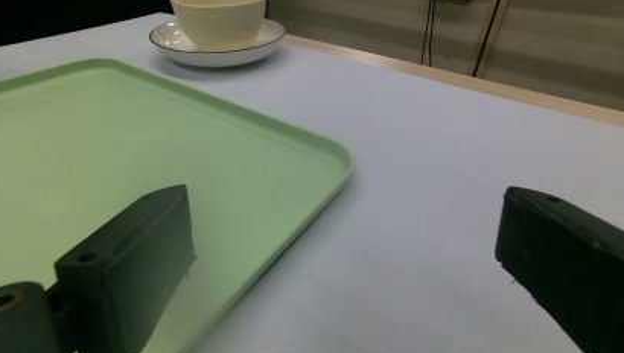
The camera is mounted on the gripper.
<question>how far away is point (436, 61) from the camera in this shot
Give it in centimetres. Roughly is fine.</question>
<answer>137 cm from the camera.</answer>
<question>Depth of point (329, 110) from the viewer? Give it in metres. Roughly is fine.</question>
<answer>Its depth is about 0.33 m.</answer>
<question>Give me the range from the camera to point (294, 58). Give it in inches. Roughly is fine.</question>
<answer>Depth: 18 in.</answer>
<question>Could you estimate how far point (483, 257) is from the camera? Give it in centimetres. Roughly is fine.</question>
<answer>About 19 cm from the camera.</answer>
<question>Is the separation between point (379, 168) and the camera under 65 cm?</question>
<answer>Yes</answer>
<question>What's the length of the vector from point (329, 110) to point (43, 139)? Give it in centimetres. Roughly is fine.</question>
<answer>They're about 26 cm apart.</answer>
